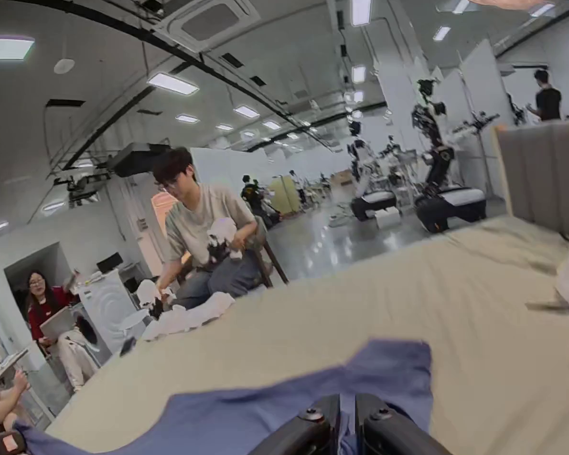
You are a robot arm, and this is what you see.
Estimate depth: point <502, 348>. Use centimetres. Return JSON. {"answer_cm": 31}
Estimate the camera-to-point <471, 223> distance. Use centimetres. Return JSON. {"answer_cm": 216}
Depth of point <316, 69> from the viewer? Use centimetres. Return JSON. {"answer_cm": 730}
